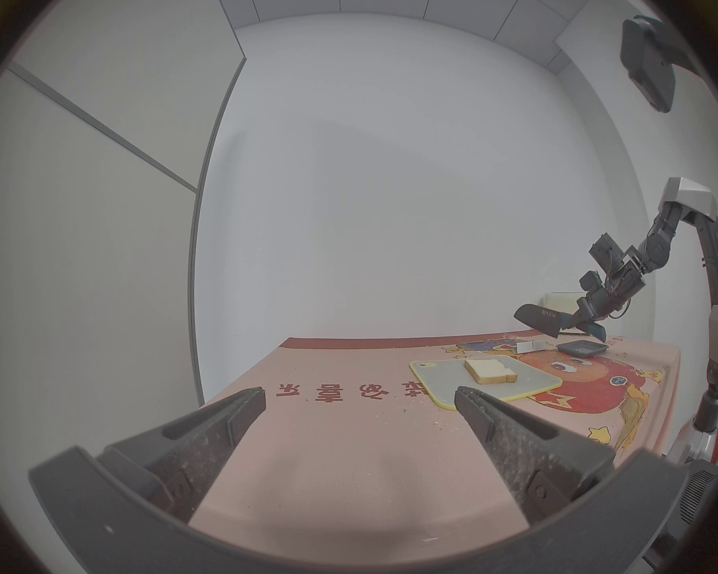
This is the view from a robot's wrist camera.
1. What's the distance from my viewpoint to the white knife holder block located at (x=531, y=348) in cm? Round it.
44
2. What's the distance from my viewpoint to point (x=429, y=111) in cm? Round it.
71
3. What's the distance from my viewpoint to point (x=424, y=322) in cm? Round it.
68
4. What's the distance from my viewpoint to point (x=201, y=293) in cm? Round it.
65
